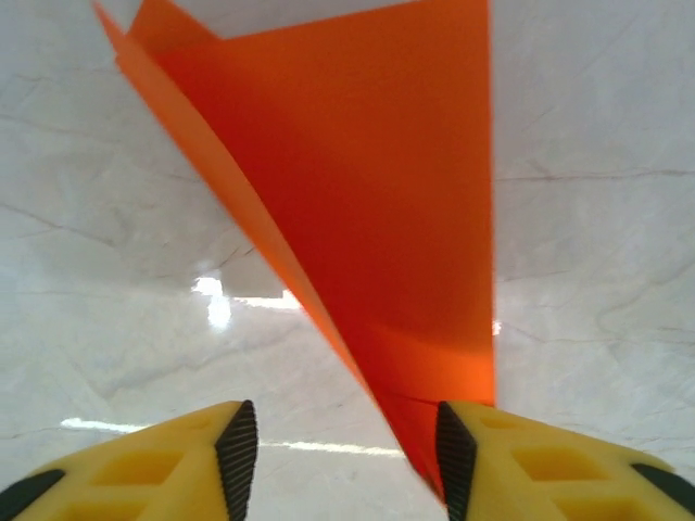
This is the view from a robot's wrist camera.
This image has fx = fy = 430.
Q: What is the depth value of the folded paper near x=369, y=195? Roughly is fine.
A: 0.11 metres.
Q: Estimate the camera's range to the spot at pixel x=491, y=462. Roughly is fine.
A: 0.07 metres.
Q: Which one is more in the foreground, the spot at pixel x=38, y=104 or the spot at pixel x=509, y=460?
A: The spot at pixel x=509, y=460.
